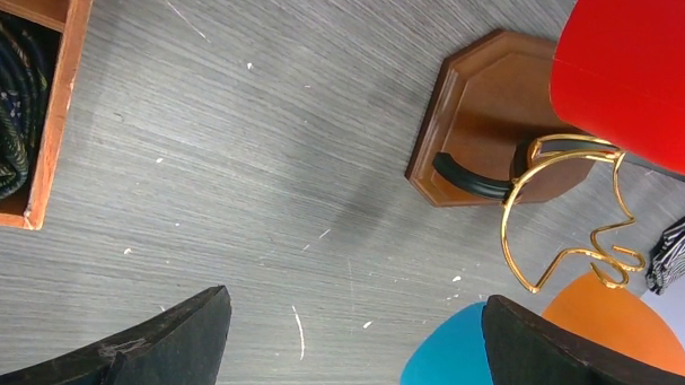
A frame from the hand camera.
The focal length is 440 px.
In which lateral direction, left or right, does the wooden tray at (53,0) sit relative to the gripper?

Left

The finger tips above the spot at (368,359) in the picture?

Yes

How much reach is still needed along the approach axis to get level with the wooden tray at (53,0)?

3.8 inches

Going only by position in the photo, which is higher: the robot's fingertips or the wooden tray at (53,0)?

The wooden tray at (53,0)

